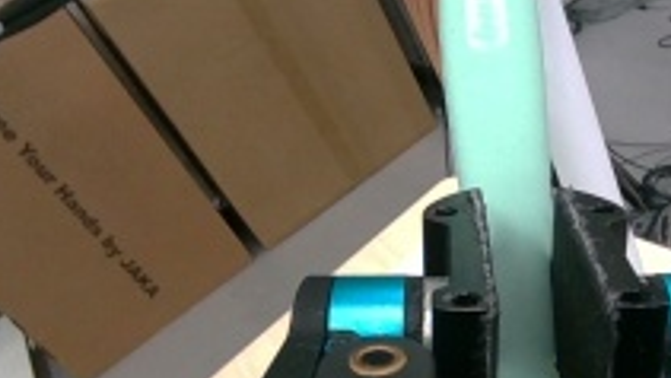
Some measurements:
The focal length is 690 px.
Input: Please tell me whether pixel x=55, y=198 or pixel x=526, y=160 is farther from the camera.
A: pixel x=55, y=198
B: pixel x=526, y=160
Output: A: pixel x=55, y=198
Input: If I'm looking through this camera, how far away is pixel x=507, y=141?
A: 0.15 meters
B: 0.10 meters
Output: B: 0.10 meters
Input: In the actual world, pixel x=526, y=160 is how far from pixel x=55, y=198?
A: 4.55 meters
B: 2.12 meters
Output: B: 2.12 meters
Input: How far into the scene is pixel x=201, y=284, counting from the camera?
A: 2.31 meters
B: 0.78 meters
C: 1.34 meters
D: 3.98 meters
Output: A: 2.31 meters
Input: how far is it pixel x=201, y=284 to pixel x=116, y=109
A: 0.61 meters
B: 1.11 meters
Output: A: 0.61 meters
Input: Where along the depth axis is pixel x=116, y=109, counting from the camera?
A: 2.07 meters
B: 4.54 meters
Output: A: 2.07 meters
